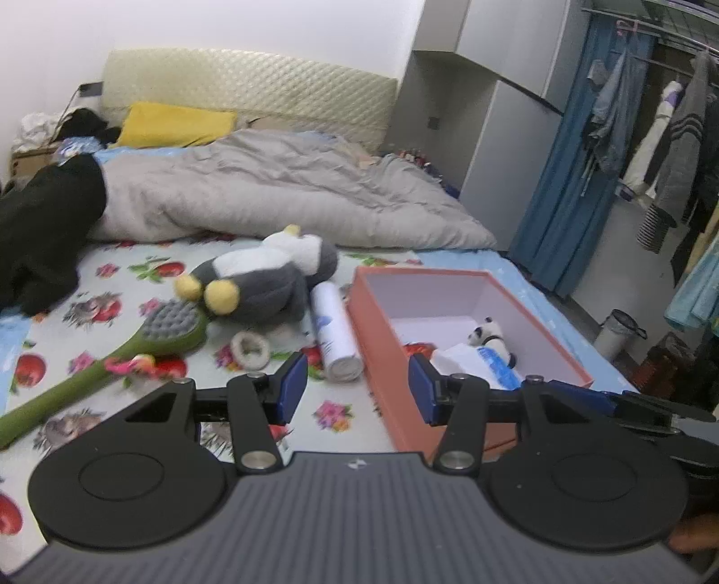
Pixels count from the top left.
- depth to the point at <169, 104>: 5 feet
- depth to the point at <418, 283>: 2 feet
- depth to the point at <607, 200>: 6 feet
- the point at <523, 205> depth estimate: 8 feet
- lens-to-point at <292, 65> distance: 6 feet
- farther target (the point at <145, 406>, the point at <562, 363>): the point at <562, 363>
